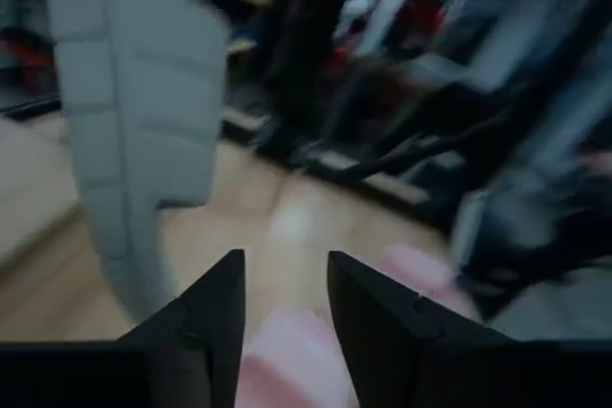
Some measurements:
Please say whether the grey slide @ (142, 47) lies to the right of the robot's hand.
No

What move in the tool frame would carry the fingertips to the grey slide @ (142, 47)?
5.0 centimeters left, 6.5 centimeters up and 4.4 centimeters forward

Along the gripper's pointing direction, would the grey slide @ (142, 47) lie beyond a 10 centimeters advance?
No

